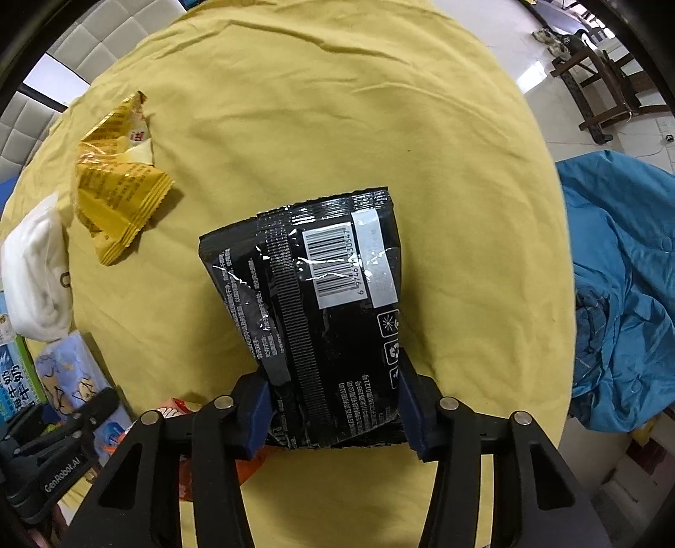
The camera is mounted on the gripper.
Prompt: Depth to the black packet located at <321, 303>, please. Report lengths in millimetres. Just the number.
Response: 83

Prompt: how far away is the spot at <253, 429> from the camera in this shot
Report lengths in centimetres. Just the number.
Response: 7

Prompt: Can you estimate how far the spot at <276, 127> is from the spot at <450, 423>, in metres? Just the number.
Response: 0.13

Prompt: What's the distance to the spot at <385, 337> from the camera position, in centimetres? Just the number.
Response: 9

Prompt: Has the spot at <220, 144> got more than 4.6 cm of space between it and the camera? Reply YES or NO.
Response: YES

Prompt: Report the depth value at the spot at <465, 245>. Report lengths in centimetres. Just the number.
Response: 10

